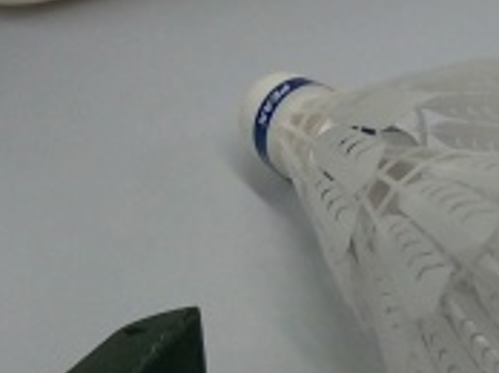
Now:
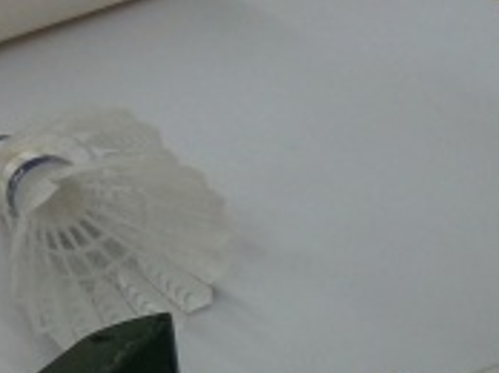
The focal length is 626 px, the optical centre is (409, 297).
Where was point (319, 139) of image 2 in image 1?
out of view
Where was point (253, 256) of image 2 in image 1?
out of view
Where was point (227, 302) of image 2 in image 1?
out of view
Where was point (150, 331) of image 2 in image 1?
on the gripper
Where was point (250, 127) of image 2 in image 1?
out of view
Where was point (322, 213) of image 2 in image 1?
out of view
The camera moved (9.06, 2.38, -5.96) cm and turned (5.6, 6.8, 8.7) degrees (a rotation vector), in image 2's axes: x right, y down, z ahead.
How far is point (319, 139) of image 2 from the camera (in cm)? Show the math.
Same point in image 1: out of view, so can't triangulate
Depth ≈ 28.3 cm
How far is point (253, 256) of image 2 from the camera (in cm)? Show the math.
Same point in image 1: out of view, so can't triangulate
Depth ≈ 22.8 cm
